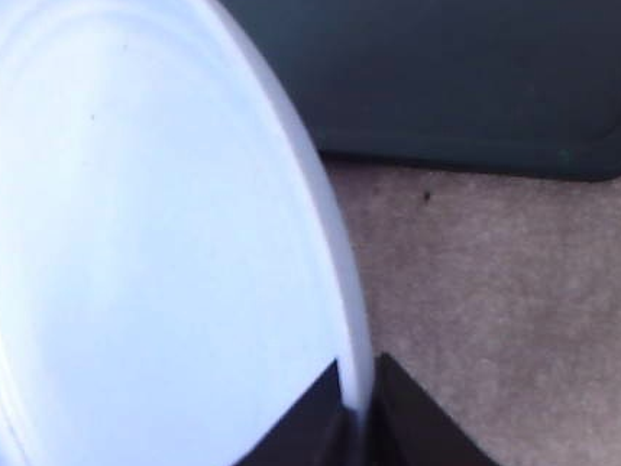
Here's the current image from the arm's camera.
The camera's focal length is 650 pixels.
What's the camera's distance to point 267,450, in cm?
The camera is 8.7 cm from point 267,450.
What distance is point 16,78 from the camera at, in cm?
About 18.9 cm from the camera.
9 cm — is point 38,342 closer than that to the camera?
No.
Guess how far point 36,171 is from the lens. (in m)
Depth: 0.199 m.
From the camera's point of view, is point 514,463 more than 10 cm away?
Yes.
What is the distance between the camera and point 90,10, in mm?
That's 159 mm.
